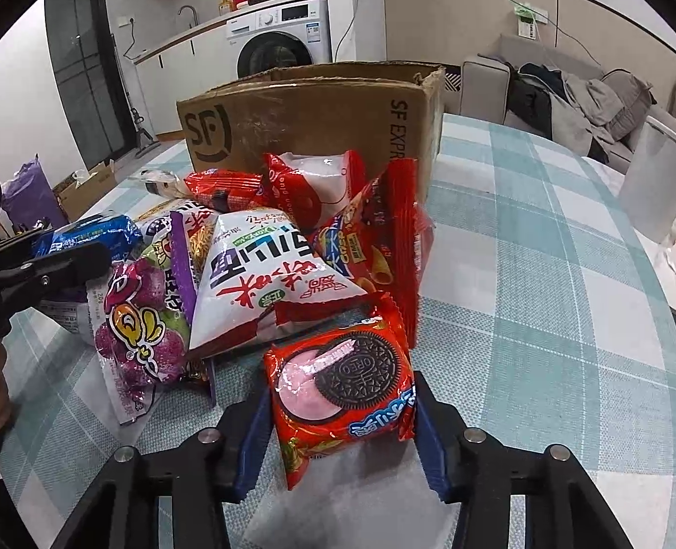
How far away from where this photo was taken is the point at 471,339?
15.6 centimetres

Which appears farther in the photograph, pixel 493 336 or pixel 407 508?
pixel 493 336

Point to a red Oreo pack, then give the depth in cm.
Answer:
(327, 407), 9.8 cm

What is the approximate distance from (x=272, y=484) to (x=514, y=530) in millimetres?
117

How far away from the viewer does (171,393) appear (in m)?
0.141

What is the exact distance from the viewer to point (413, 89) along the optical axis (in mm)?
141

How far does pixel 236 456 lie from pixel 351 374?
5.2 centimetres

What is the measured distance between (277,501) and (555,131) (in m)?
1.485

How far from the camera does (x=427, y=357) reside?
15.0cm

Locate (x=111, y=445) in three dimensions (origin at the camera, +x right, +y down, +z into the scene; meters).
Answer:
(-0.134, 0.095, 0.115)

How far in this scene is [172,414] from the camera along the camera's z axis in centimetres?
13.2

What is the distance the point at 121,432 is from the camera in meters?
0.121

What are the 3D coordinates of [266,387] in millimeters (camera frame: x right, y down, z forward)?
(-27, 42, 104)

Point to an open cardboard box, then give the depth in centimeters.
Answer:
(307, 108), 17.1 centimeters

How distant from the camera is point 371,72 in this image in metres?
0.279

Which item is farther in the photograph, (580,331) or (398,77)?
(398,77)

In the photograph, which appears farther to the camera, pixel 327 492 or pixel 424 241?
pixel 424 241

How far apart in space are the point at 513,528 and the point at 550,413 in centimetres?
6.5

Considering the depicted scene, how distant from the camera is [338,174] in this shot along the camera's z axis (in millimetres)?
180

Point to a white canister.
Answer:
(660,187)
